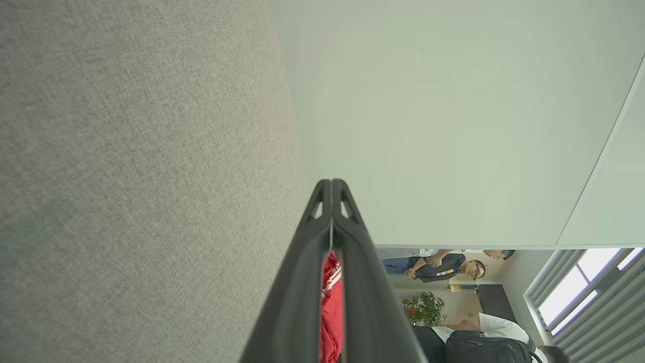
(1) Estimate the camera's range to the point at (552,132).
Solution: 24.4 in
(2) distance camera the point at (144,51)
Solution: 5.4 in
(3) Camera-to-point at (557,64) range?
Solution: 21.5 in
(4) When you look at this picture and think about how far things are from the camera, which would you say is nearer, the point at (109,282) or the point at (175,173)?
Solution: the point at (109,282)
(5) How much distance separates the camera from the point at (525,170)?
Solution: 26.9 in
(6) More than 7 in between the camera and the point at (75,232)? Reply YES or NO.
Solution: NO
(7) What's the spatial distance between the point at (75,232) and the point at (175,173)?
Solution: 2.3 in
